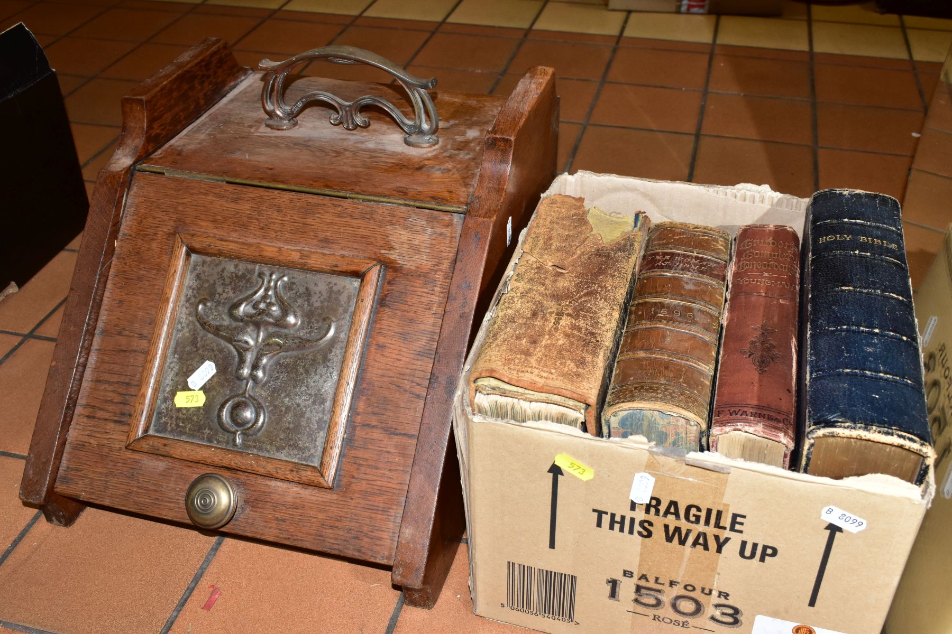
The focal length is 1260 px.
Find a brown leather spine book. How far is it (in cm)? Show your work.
Location: (760, 348)
Opposite edges: (750, 458), (767, 224)
Size in the image = sqrt((767 - 750)^2 + (458 - 224)^2) = 235 px
True size: about 18.3 cm
Depth = focal length * true size / size in the image = 1260 * 18.3 / 235 = 98.1 cm
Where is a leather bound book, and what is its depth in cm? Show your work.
Location: (860, 343)
Opposite edges: (848, 192), (871, 472)
Size in the image = sqrt((871 - 848)^2 + (472 - 192)^2) = 281 px
True size: about 21.0 cm
Depth = focal length * true size / size in the image = 1260 * 21.0 / 281 = 94.2 cm
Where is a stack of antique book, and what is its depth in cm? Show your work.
Location: (716, 335)
Opposite edges: (495, 316), (918, 354)
Size in the image = sqrt((918 - 495)^2 + (354 - 316)^2) = 425 px
True size: about 33.0 cm
Depth = focal length * true size / size in the image = 1260 * 33.0 / 425 = 97.8 cm
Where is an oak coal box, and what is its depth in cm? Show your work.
Location: (287, 306)
Opposite edges: (162, 515), (421, 82)
Size in the image = sqrt((421 - 162)^2 + (515 - 82)^2) = 505 px
True size: about 42.6 cm
Depth = focal length * true size / size in the image = 1260 * 42.6 / 505 = 106.3 cm
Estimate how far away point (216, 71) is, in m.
1.23
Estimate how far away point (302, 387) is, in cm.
103.9
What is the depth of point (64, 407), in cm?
107.5
